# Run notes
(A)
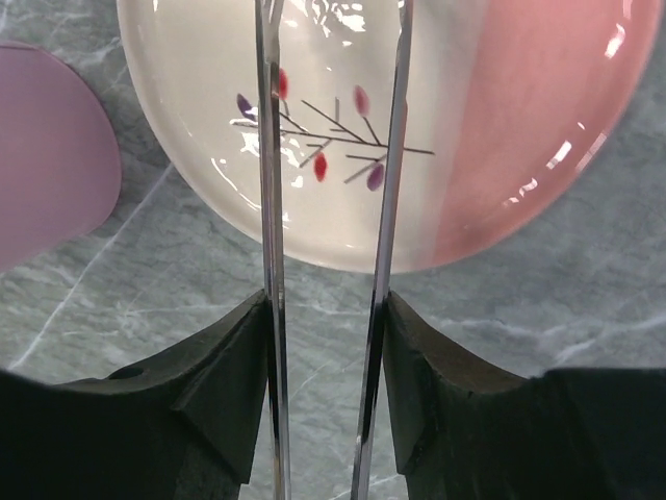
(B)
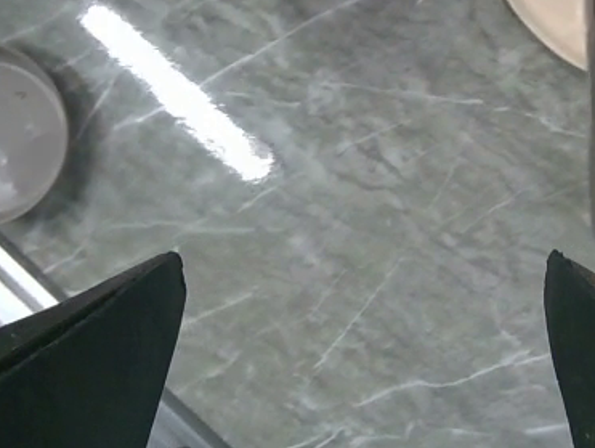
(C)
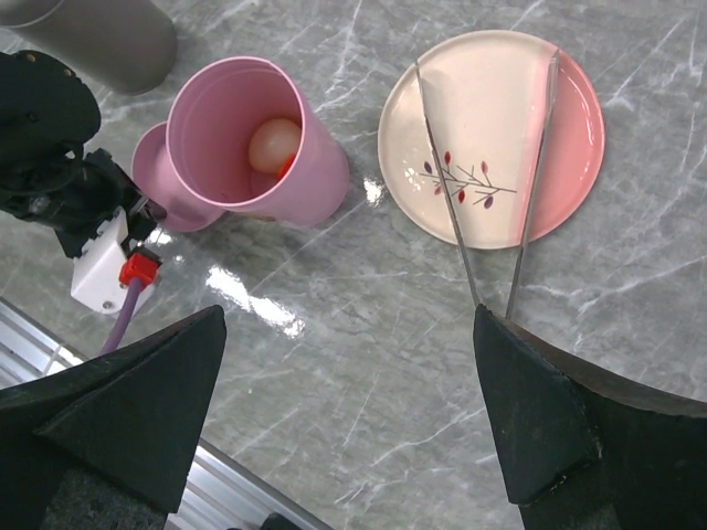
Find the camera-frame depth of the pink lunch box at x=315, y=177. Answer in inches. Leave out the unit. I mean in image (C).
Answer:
13.3
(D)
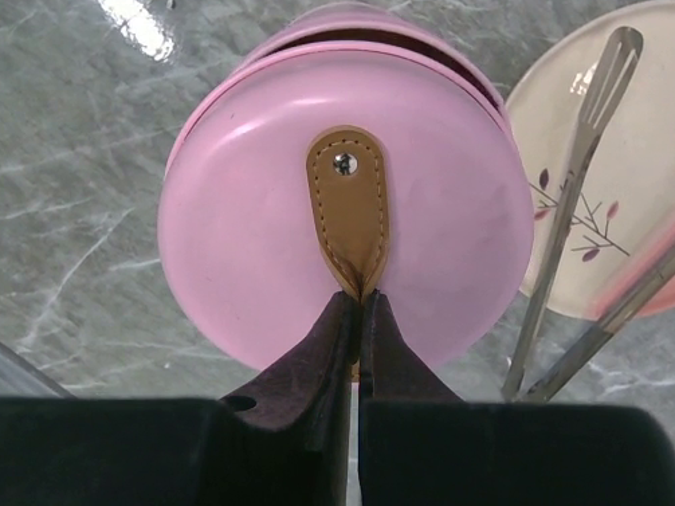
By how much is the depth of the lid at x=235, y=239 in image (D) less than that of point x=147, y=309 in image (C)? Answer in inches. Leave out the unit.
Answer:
13.4
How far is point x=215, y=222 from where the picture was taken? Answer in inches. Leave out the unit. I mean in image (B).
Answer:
15.7
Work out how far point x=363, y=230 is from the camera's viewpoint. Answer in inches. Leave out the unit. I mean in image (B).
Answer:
14.7
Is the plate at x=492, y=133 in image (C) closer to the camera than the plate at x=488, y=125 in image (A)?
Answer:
No
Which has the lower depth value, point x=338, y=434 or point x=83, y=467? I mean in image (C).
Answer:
point x=83, y=467
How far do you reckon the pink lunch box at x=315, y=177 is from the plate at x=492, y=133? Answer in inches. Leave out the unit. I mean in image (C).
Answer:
7.5
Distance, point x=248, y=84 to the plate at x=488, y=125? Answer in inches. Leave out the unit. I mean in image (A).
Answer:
4.2
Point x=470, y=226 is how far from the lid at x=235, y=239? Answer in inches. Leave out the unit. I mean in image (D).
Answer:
2.4
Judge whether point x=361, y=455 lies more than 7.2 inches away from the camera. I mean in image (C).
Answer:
Yes
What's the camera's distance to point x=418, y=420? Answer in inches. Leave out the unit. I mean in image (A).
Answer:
2.9
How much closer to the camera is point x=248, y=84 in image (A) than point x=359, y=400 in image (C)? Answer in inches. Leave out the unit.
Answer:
10.1
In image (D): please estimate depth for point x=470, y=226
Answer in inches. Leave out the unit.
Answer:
5.3
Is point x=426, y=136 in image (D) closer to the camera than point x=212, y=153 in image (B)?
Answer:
Yes
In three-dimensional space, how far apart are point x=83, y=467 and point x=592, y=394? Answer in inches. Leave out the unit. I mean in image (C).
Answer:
3.6
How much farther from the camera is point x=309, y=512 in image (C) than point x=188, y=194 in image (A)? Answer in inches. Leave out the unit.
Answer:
8.9
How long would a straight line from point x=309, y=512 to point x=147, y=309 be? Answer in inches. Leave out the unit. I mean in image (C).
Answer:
10.9
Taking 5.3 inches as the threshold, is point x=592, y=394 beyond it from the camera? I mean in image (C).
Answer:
No
